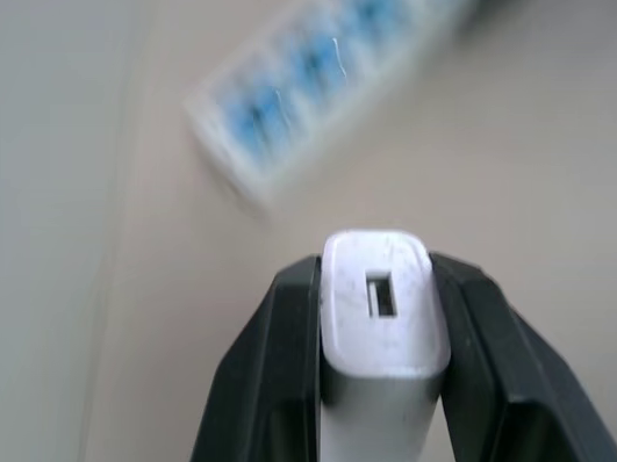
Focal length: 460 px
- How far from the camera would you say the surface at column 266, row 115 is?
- The surface at column 266, row 115 appears at a camera distance of 0.246 metres.
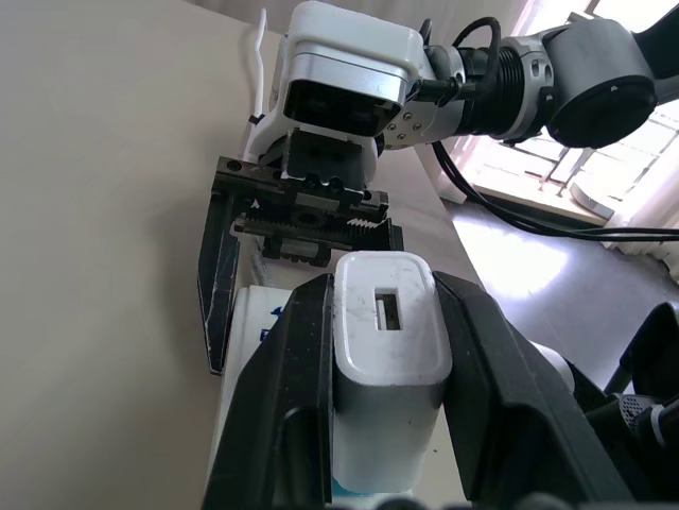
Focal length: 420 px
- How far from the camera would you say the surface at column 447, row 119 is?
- The surface at column 447, row 119 appears at a camera distance of 0.271 metres.
